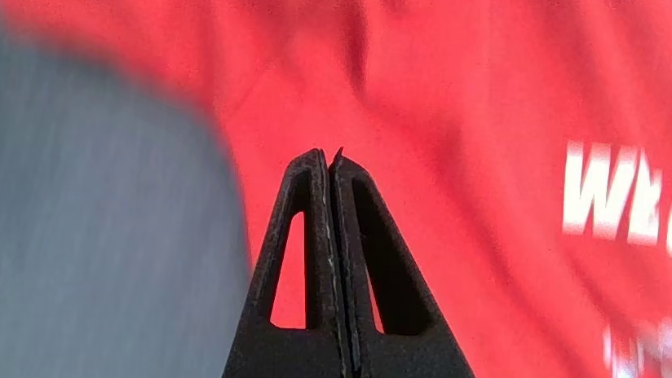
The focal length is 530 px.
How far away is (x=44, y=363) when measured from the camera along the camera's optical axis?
16.7cm

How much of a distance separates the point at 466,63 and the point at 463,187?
0.141ft

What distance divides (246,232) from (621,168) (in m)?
0.140

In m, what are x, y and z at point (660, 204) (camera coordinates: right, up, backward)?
(0.122, -0.006, -0.212)

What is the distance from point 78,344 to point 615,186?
20.0 cm

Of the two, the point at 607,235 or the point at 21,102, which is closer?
the point at 21,102

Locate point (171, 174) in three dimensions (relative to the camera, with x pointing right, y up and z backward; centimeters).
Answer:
(-5.3, 0.5, -16.3)

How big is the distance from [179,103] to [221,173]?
26 millimetres

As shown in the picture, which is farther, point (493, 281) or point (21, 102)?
point (493, 281)

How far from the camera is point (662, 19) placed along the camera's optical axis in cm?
19.9

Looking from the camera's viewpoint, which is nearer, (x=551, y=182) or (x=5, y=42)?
(x=5, y=42)

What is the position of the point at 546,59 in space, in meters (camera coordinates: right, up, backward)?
(0.074, 0.046, -0.194)

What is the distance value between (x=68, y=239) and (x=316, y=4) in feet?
0.362

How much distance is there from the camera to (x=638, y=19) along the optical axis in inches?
7.77

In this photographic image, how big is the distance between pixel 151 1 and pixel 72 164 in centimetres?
5.9

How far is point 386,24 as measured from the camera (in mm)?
175

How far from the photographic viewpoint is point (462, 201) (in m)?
0.193

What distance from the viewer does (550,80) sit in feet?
0.641

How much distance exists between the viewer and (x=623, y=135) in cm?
20.2

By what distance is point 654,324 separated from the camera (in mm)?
218

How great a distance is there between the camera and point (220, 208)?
16.8cm
